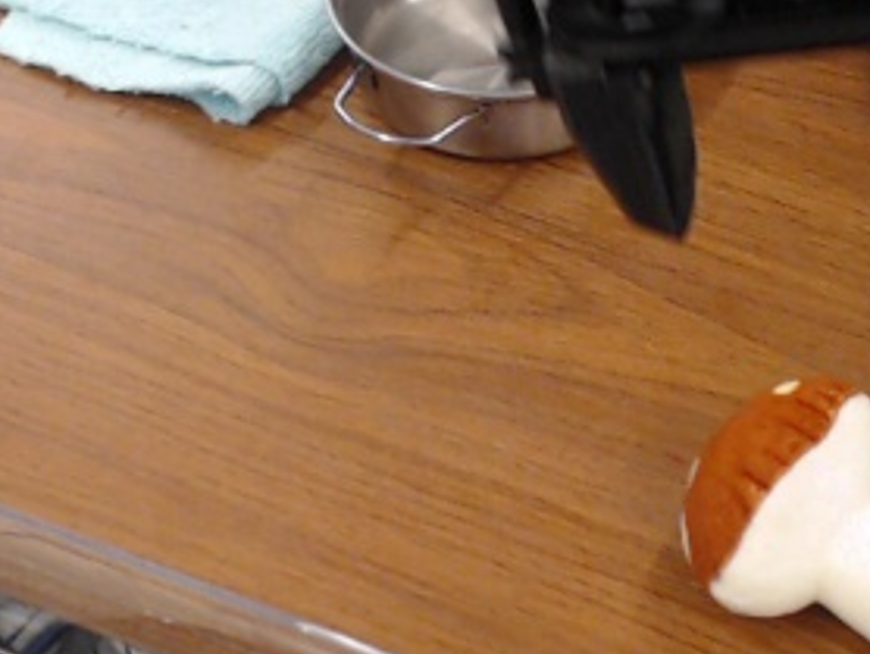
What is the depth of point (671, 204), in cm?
34.3
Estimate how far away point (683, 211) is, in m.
0.35
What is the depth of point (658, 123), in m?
0.33
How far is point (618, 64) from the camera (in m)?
0.32
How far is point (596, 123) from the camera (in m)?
0.33
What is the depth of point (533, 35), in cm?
32.6
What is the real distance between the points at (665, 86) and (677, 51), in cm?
2.0
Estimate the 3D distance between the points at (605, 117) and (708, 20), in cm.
2.4
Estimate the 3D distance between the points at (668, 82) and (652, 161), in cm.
2.1
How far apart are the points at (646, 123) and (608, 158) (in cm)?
1.2
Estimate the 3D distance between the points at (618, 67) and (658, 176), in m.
0.03
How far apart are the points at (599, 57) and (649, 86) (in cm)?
1.2
